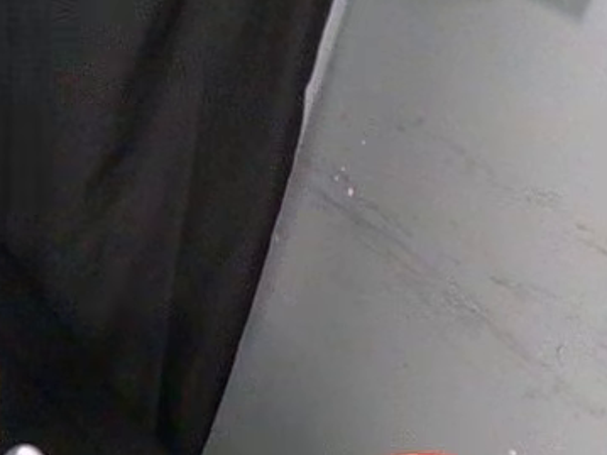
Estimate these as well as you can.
Query: What's the spatial distance between point (291, 357) and point (393, 352) in cm?
Result: 17.1 cm.
Query: does the camera sit more than 30 cm from point (394, 65)
(Y/N)
Result: Y.
Query: What is the depth value of point (393, 352) in cm?
Result: 76.3 cm.
